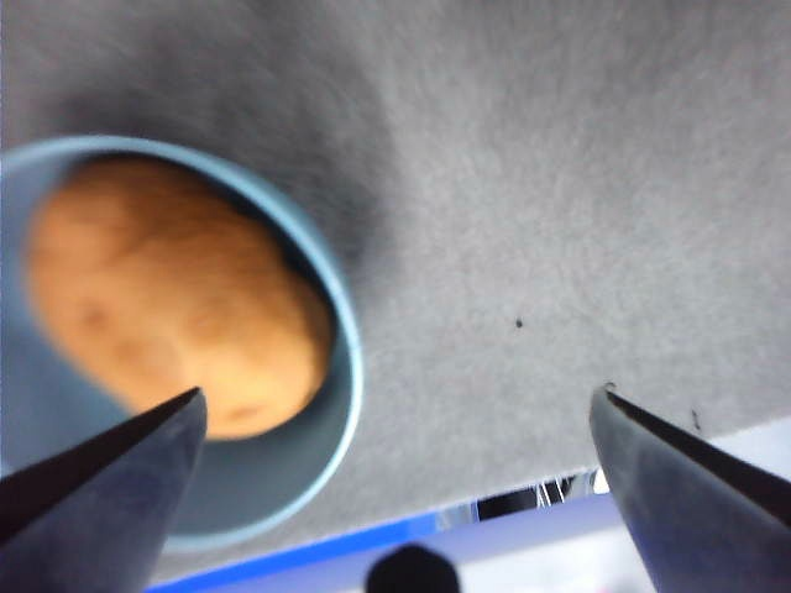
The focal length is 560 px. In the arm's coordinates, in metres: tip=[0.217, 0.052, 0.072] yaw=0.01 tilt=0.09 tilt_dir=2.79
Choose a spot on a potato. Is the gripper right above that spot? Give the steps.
Potato: at (173, 309)
Going straight down, the gripper lands at: (420, 302)
Offset right in the image ~ -0.059 m
Offset up in the image ~ 0.019 m
Image right, in the arm's axes = (cos(yaw), sin(yaw)) = (cos(0.01), sin(0.01)) = (1.000, 0.010)
Image up, in the arm's axes = (-sin(yaw), cos(yaw)) = (-0.010, 1.000)
Move = offset right * image right + offset up * image up = -0.059 * (1.000, 0.010) + 0.019 * (-0.010, 1.000) = (-0.059, 0.018) m
Target = tip + move = (0.217, 0.052) + (-0.059, 0.018) = (0.158, 0.070) m
Distance to move = sqrt((-0.059)**2 + 0.018**2) = 0.062 m
Lined up (within 0.02 m)? 0.062 >= 0.02, so no
